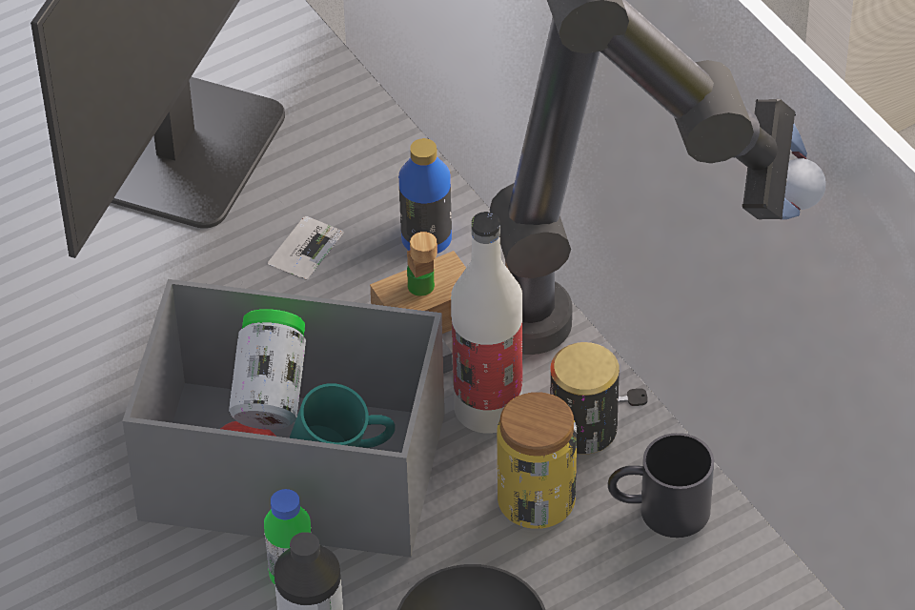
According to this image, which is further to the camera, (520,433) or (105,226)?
(105,226)

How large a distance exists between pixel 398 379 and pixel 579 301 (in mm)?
901

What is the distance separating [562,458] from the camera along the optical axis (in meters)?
3.266

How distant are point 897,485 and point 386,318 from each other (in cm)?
71.2

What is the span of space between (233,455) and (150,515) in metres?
0.160

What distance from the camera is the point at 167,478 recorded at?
3298 millimetres

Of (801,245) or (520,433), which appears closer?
(520,433)

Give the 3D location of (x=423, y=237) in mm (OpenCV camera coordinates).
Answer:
(-38, -74, 3461)

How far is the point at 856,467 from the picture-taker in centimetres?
375.4

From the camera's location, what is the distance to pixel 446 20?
14.009 ft

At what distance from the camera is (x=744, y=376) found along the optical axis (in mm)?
3920

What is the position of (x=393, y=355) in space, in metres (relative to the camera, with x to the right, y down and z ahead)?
(-0.070, 0.055, 3.386)

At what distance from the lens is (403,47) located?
4448mm

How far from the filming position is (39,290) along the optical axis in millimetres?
3586

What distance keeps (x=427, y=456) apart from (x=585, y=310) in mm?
956

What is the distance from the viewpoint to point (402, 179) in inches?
139.47

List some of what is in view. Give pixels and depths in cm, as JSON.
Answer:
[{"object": "jar", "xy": [537, 460], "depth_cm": 325.5}, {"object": "mug", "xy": [672, 485], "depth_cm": 337.9}]

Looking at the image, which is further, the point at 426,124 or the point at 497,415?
the point at 426,124
